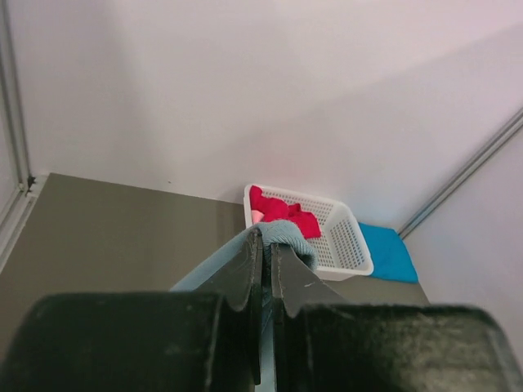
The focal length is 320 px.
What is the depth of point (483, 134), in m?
0.908
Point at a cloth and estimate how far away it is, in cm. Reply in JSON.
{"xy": [274, 208], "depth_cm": 83.7}
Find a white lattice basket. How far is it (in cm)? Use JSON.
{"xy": [344, 255], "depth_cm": 93.2}
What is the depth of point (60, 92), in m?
0.659
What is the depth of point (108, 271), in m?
0.683
